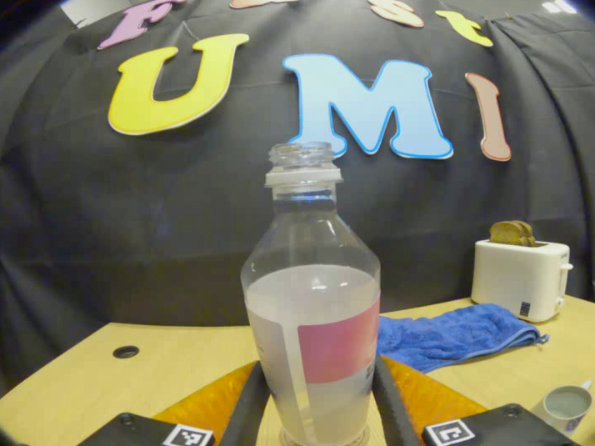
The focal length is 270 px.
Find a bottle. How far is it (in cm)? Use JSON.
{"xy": [312, 268], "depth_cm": 9.4}
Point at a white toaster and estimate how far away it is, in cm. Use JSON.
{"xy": [520, 273], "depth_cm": 39.5}
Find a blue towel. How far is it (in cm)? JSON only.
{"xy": [479, 329], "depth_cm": 36.2}
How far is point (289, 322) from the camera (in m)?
0.094
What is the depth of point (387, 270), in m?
0.551
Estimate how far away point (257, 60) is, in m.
0.459
